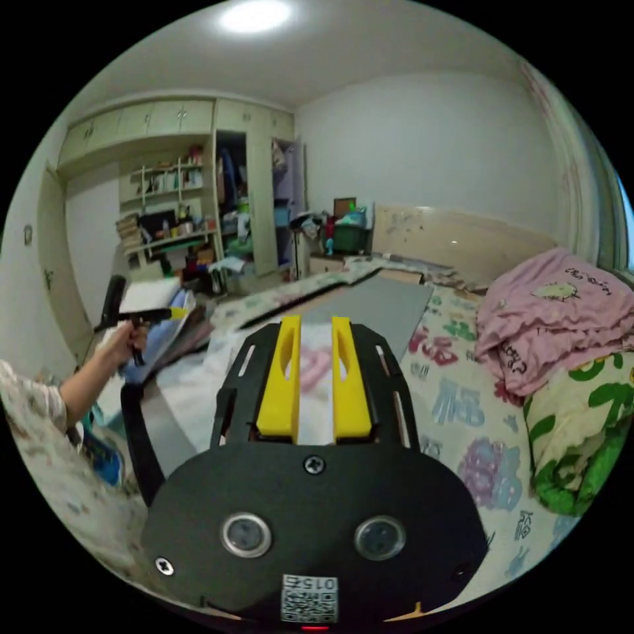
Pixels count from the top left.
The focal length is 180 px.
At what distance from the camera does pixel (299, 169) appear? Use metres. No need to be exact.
around 3.53 metres
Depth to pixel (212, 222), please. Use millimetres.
around 3197 millimetres
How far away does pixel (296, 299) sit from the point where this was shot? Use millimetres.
around 1386 millimetres
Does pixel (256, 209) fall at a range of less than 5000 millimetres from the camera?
yes
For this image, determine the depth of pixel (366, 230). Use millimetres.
around 3034 millimetres
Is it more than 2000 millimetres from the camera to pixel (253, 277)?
yes
